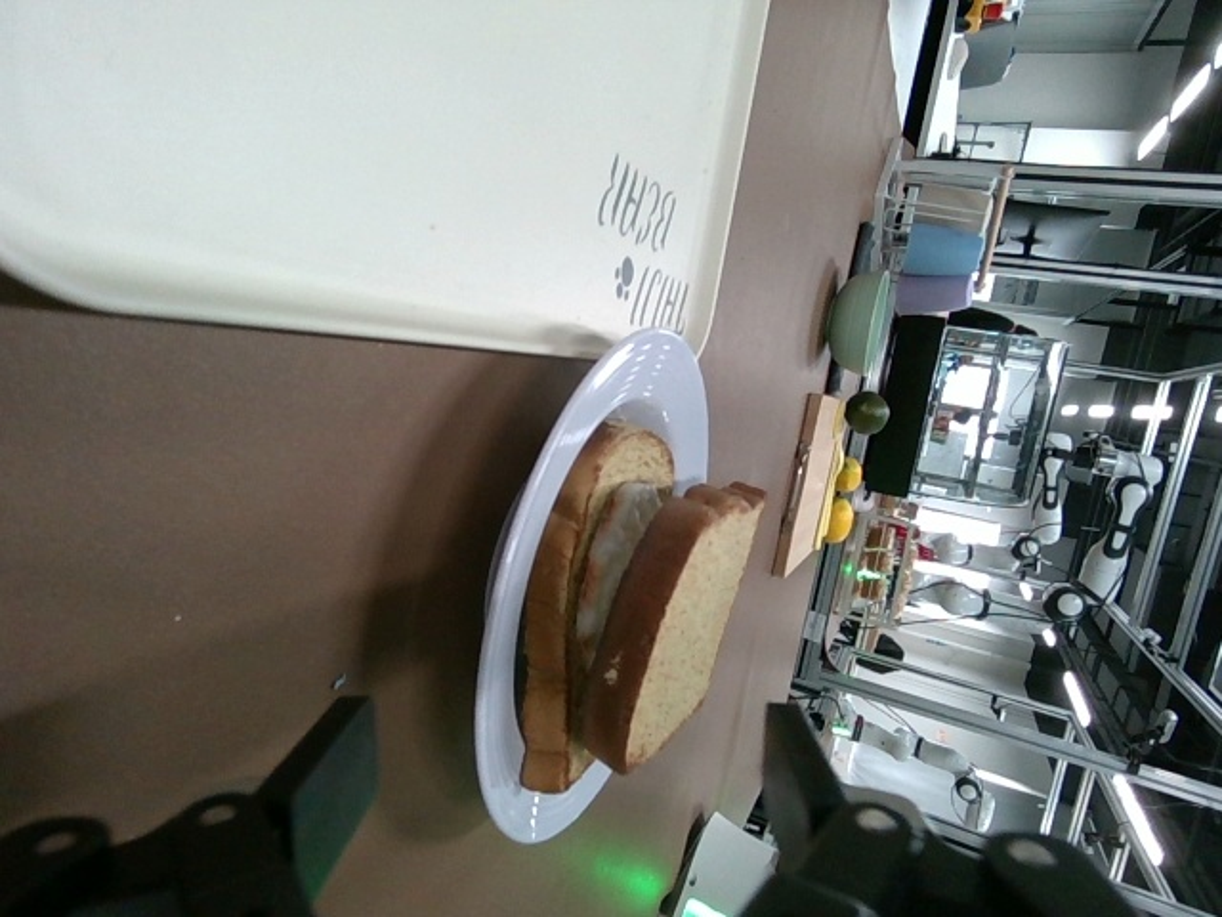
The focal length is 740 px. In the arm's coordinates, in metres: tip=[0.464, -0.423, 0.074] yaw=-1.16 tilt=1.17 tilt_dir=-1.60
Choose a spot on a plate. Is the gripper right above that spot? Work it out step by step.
Plate: at (646, 383)
Where the gripper would land: (296, 643)
Gap right in the picture ≈ 0.168 m
Gap up in the picture ≈ 0.016 m
Picture right, in the arm's axes = (cos(yaw), sin(yaw)) = (cos(-1.16), sin(-1.16)) = (0.399, -0.917)
Picture up, in the arm's axes = (-sin(yaw), cos(yaw)) = (0.917, 0.399)
Move = gap right × picture right + gap up × picture up = 0.168 × (0.399, -0.917) + 0.016 × (0.917, 0.399) = (0.082, -0.148) m
Goal = tip + move = (0.464, -0.423) + (0.082, -0.148) = (0.546, -0.571) m
Distance to move = √(0.082² + (-0.148)²) = 0.169 m
Lined up (within 0.02 m)? 0.169 ≥ 0.02, so no
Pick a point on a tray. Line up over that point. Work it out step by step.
Tray: at (499, 176)
Where the gripper would land: (296, 643)
Gap right in the picture ≈ 0.111 m
Gap up in the picture ≈ 0.103 m
Picture right, in the arm's axes = (cos(yaw), sin(yaw)) = (cos(-1.16), sin(-1.16)) = (0.399, -0.917)
Picture up, in the arm's axes = (-sin(yaw), cos(yaw)) = (0.917, 0.399)
Move = gap right × picture right + gap up × picture up = 0.111 × (0.399, -0.917) + 0.103 × (0.917, 0.399) = (0.139, -0.061) m
Goal = tip + move = (0.464, -0.423) + (0.139, -0.061) = (0.603, -0.484) m
Distance to move = √(0.139² + (-0.061)²) = 0.152 m
Lined up before the move (within 0.02 m)? 0.152 ≥ 0.02, so no
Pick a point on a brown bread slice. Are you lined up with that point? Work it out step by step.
Brown bread slice: at (652, 673)
Where the gripper would land: (296, 643)
Gap right in the picture ≈ 0.076 m
Gap up in the picture ≈ -0.048 m
Picture right, in the arm's axes = (cos(yaw), sin(yaw)) = (cos(-1.16), sin(-1.16)) = (0.399, -0.917)
Picture up, in the arm's axes = (-sin(yaw), cos(yaw)) = (0.917, 0.399)
Move = gap right × picture right + gap up × picture up = 0.076 × (0.399, -0.917) + (-0.048) × (0.917, 0.399) = (-0.014, -0.089) m
Goal = tip + move = (0.464, -0.423) + (-0.014, -0.089) = (0.450, -0.512) m
Distance to move = √((-0.014)² + (-0.089)²) = 0.090 m
Lined up (within 0.02 m)? 0.090 ≥ 0.02, so no
